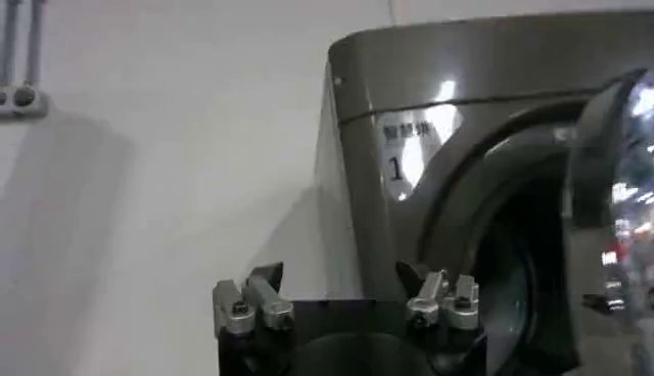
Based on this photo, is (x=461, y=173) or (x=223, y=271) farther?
(x=223, y=271)

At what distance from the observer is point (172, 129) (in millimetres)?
1199

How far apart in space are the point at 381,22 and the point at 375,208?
119.3 centimetres

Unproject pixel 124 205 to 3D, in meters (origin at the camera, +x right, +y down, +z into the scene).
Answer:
(-0.679, 0.045, 1.117)

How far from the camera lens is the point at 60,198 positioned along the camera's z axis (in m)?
1.101

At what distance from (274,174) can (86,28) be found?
3.002ft

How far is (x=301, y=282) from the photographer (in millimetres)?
1114

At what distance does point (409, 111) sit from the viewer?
462 mm

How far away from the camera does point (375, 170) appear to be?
448 mm

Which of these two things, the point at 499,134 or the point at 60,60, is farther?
the point at 60,60

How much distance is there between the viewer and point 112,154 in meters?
1.156

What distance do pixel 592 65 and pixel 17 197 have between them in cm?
153.5

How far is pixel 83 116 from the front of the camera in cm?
117.9

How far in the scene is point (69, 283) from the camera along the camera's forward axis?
3.410 feet

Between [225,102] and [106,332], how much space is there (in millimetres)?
843

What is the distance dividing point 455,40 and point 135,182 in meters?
1.077

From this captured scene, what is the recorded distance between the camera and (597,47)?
507 mm

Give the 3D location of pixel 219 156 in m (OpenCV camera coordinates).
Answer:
(-0.385, -0.126, 1.193)

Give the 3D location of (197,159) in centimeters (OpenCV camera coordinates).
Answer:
(-45.7, -11.4, 118.2)

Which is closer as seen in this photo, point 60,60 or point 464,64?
point 464,64

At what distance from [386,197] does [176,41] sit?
122.2 centimetres
